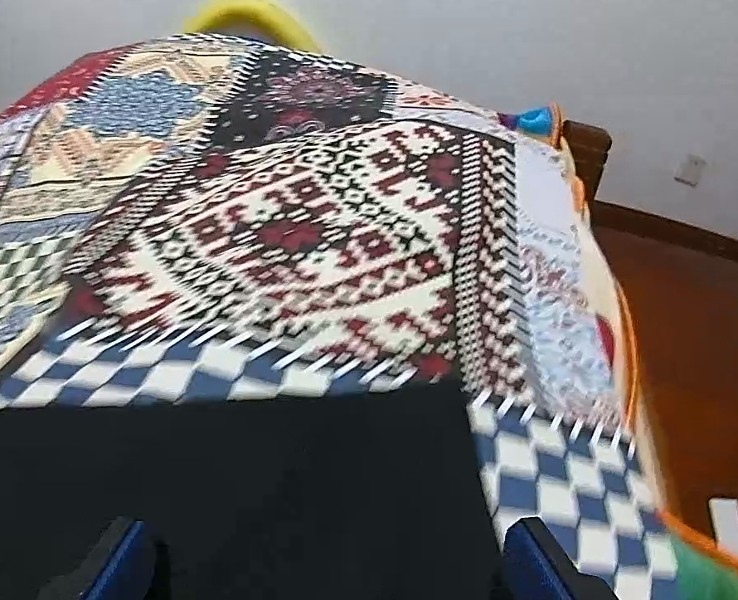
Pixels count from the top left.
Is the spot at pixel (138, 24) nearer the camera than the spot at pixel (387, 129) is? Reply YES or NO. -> NO
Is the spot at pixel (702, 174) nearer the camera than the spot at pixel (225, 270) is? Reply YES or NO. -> NO
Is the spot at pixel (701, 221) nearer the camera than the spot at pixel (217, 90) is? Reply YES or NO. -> NO
